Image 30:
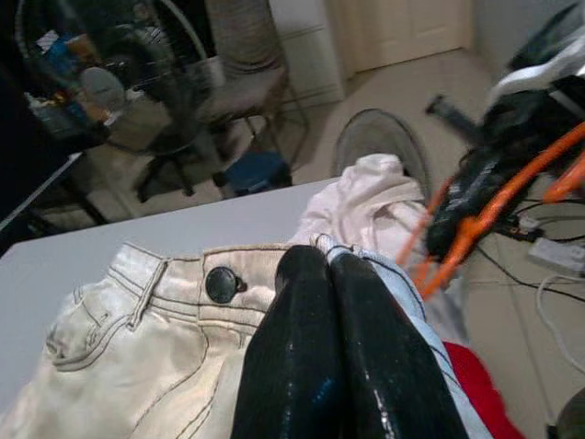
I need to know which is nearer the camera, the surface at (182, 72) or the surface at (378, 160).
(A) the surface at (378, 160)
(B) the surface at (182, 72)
(A) the surface at (378, 160)
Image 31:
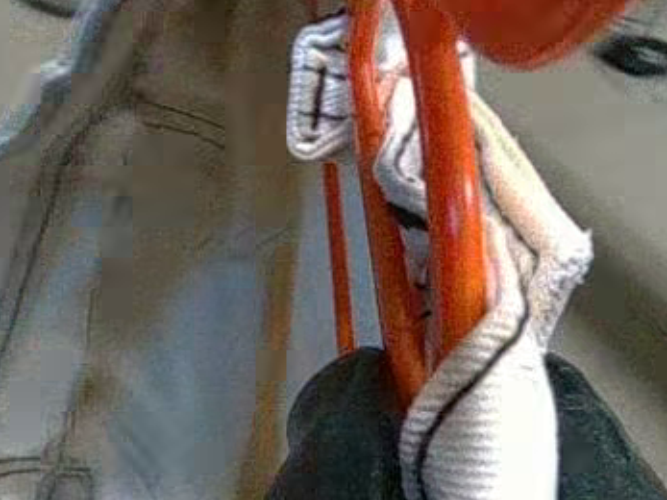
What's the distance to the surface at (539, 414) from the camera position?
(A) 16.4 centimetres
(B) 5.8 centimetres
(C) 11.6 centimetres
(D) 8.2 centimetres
(B) 5.8 centimetres
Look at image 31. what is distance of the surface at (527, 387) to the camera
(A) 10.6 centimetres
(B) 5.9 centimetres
(B) 5.9 centimetres
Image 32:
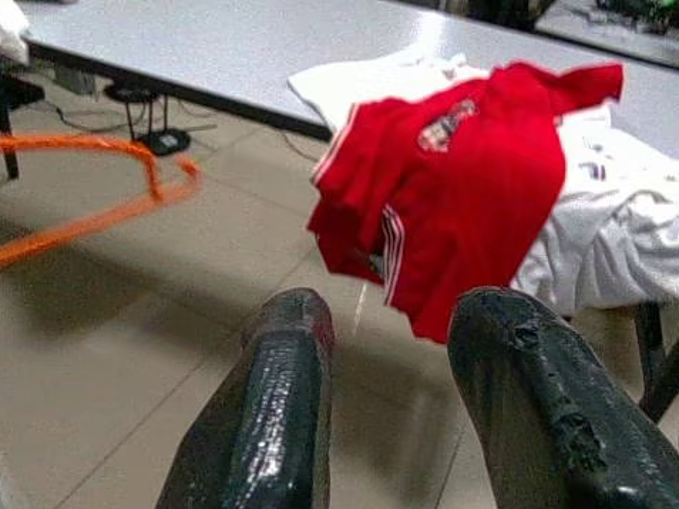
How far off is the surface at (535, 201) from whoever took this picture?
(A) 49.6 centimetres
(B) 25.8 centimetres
(A) 49.6 centimetres
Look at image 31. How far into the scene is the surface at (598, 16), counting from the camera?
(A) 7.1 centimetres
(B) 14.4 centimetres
(A) 7.1 centimetres
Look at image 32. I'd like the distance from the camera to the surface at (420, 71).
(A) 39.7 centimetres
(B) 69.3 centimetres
(B) 69.3 centimetres
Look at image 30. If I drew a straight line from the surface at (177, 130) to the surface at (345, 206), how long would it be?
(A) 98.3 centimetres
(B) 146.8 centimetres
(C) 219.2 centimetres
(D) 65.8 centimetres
(D) 65.8 centimetres
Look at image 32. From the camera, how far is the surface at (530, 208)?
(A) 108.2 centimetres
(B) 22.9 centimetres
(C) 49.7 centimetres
(C) 49.7 centimetres
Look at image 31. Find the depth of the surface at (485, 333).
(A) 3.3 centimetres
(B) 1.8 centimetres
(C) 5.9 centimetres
(C) 5.9 centimetres
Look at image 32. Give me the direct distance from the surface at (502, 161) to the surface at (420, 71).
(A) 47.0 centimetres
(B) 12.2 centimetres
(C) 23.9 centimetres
(C) 23.9 centimetres
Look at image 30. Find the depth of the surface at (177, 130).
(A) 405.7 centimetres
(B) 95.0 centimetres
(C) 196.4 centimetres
(B) 95.0 centimetres
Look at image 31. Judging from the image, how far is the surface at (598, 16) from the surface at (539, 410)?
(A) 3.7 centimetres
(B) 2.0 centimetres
(A) 3.7 centimetres
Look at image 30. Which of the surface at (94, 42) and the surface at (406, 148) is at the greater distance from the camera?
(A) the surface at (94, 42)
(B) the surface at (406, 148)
(B) the surface at (406, 148)
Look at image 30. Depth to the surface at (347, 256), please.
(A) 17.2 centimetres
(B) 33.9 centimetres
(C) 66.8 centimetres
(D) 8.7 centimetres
(D) 8.7 centimetres
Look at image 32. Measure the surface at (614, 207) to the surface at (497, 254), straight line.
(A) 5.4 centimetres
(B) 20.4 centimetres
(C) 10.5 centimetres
(C) 10.5 centimetres
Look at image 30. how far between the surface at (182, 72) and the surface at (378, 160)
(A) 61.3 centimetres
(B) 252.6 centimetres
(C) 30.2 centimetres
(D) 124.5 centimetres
(A) 61.3 centimetres
